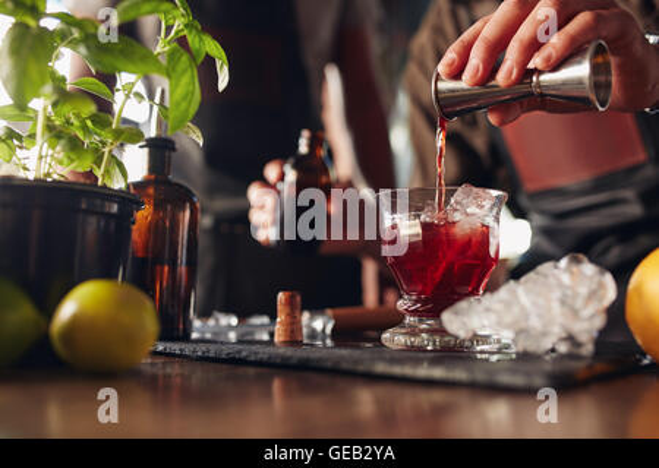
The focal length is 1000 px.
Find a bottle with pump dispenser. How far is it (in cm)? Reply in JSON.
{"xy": [166, 237], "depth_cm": 68.8}
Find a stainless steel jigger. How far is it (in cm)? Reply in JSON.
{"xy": [551, 84], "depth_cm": 61.6}
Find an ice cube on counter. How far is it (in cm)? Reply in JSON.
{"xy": [542, 309], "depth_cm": 52.5}
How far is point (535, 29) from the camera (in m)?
0.65
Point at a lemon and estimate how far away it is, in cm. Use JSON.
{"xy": [104, 326], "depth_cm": 51.9}
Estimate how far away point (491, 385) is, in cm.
48.7
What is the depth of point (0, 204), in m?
0.56
